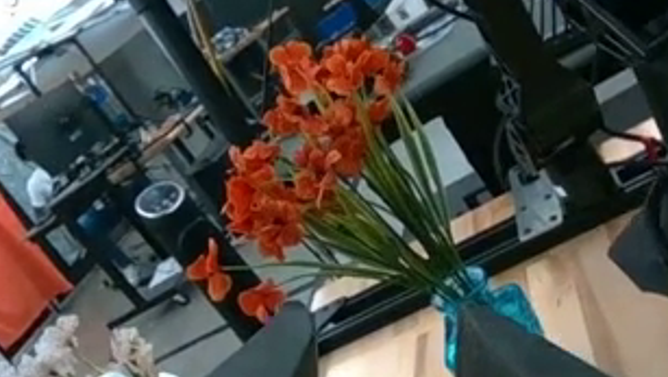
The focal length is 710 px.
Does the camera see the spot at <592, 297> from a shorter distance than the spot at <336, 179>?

No

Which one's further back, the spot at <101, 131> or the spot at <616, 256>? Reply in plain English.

For the spot at <101, 131> versus the spot at <616, 256>, the deeper object is the spot at <101, 131>.

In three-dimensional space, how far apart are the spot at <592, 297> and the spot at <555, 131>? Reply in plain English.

As the crow flies, the spot at <592, 297> to the spot at <555, 131> is 6.5 inches.

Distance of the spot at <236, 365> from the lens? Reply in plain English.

Seen from the camera, the spot at <236, 365> lies at a depth of 3.2 inches.

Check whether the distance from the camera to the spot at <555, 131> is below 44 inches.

Yes

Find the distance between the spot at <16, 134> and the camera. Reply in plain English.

The z-distance from the camera to the spot at <16, 134> is 158.9 inches.

